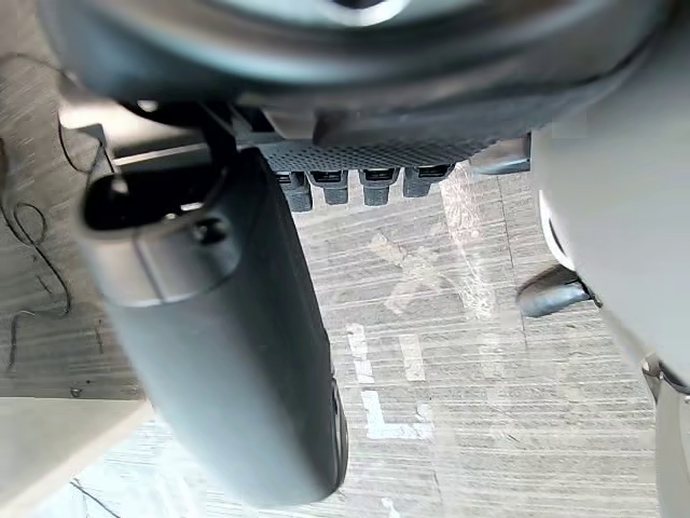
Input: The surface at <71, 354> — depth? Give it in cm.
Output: Depth: 116.1 cm.
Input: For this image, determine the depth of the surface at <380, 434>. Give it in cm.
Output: I'd say 80.7 cm.
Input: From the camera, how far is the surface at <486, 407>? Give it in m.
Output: Estimated at 0.696 m.
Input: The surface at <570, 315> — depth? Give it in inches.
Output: Somewhere near 23.4 in.
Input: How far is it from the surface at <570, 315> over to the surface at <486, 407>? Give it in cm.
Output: roughly 25.9 cm
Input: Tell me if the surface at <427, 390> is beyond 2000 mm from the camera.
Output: No.
